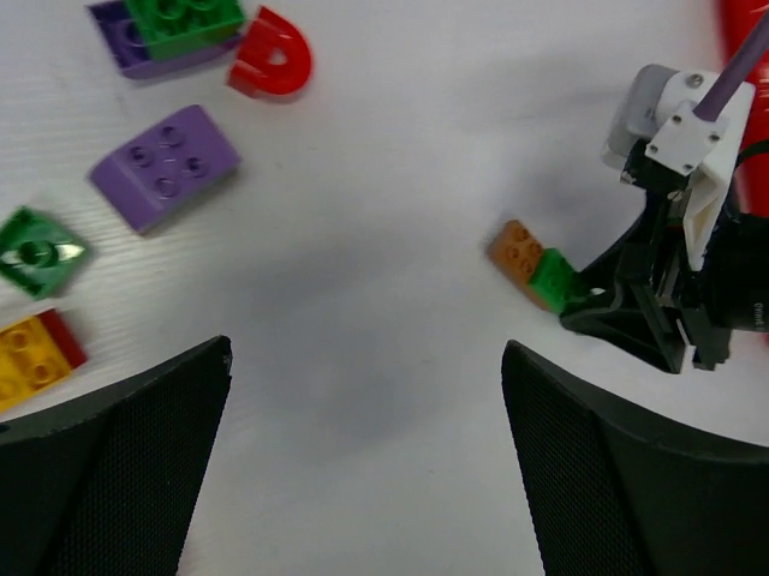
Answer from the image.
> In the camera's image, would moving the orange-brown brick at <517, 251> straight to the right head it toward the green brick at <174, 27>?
no
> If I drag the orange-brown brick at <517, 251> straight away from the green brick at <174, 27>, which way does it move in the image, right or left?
right
